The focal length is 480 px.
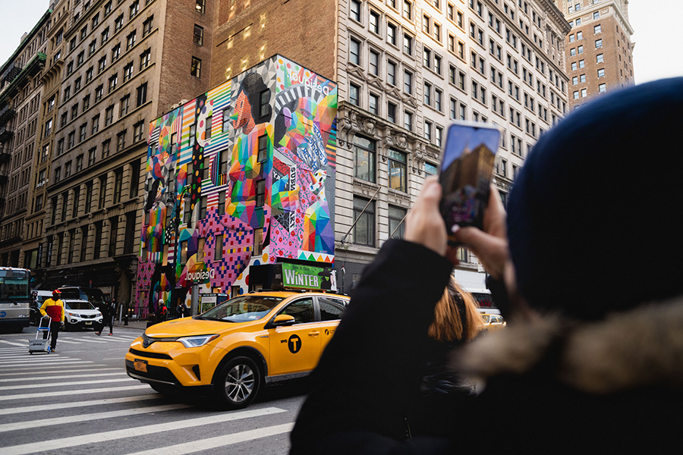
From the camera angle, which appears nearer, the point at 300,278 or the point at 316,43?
the point at 300,278

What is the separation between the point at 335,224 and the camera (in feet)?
90.3

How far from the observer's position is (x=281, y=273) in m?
24.7

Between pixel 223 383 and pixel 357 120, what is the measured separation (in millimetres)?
24173

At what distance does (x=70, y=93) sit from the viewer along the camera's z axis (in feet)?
172

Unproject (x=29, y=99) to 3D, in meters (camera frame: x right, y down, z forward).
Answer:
(-41.15, -16.89, 62.97)

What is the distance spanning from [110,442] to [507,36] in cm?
5025

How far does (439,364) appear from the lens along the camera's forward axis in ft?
7.63

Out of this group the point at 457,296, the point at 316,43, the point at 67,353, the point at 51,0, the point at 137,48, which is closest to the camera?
the point at 457,296

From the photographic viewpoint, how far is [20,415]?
632 centimetres

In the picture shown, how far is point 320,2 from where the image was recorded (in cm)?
3072

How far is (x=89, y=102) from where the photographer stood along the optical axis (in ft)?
158

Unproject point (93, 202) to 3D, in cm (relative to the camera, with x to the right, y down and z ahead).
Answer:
(-2277, -227, 4381)

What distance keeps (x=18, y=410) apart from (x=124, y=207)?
119 feet

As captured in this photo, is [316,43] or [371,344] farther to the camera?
[316,43]

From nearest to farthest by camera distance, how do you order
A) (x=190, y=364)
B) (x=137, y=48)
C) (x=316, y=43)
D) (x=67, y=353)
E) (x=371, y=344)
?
1. (x=371, y=344)
2. (x=190, y=364)
3. (x=67, y=353)
4. (x=316, y=43)
5. (x=137, y=48)

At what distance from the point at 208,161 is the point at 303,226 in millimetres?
9784

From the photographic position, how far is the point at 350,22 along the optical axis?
29688mm

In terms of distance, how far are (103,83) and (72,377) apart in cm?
4361

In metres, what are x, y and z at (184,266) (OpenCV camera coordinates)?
(-10.48, 2.60, 31.72)

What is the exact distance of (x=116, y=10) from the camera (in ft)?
151

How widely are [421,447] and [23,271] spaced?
28.1 m

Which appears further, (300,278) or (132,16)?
(132,16)
